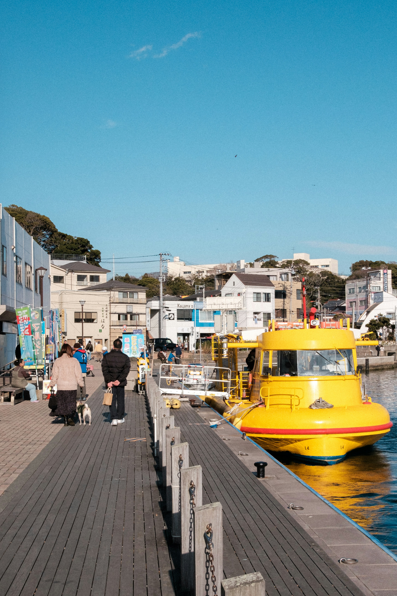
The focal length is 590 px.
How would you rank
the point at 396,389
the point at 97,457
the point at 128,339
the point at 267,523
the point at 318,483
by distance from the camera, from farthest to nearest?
1. the point at 396,389
2. the point at 128,339
3. the point at 318,483
4. the point at 97,457
5. the point at 267,523

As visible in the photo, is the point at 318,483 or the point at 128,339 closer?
the point at 318,483

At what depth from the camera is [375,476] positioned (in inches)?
523

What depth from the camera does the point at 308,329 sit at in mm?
14815

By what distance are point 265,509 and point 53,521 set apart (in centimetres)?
251

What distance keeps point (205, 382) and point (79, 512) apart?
450 inches

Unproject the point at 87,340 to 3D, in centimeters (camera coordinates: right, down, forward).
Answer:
(-1250, 480, 6662)

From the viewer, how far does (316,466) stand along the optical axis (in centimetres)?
1341

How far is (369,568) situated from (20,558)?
130 inches

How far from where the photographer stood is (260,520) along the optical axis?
22.2 ft

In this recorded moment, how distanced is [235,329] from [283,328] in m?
11.7

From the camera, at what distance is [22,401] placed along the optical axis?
1909 centimetres

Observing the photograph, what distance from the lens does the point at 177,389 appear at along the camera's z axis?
1905cm

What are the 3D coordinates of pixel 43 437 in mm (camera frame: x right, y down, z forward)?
(-3217, 2888, 12288)

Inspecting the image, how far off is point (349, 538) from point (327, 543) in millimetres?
317

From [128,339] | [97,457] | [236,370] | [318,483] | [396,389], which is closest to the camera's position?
[97,457]

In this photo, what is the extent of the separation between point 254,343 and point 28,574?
1271 cm

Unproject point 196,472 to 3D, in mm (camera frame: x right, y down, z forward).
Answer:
(-15, 1505, 5097)

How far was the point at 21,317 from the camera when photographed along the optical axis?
19510mm

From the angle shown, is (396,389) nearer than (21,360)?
No

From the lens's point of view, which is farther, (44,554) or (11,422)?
(11,422)

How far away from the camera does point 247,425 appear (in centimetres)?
1386

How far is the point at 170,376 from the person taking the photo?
21621 mm
